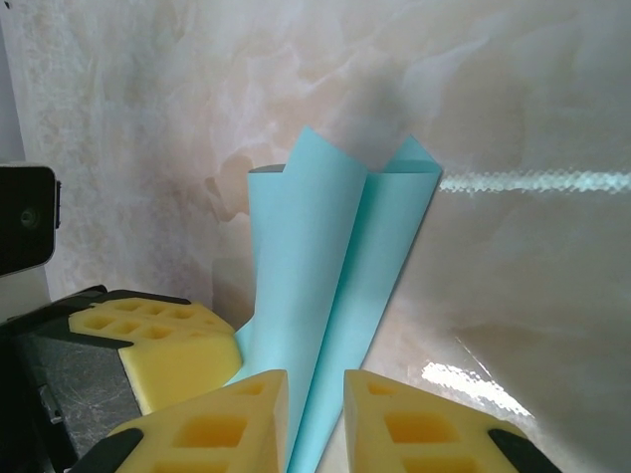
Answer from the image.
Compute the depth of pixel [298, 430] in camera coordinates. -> roughly 137 millimeters
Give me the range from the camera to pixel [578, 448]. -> roughly 84 millimeters
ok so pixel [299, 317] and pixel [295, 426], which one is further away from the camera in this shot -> pixel [295, 426]
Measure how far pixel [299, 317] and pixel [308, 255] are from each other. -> roughly 18 millimeters
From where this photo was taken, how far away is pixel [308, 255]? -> roughly 97 millimeters
